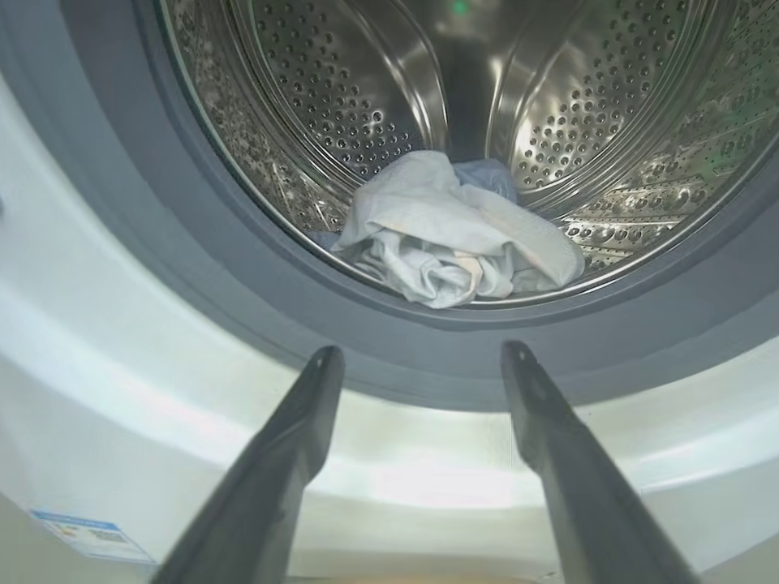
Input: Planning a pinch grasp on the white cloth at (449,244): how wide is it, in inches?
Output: 5.3 in.
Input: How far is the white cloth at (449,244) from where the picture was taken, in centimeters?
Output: 25.3 cm.
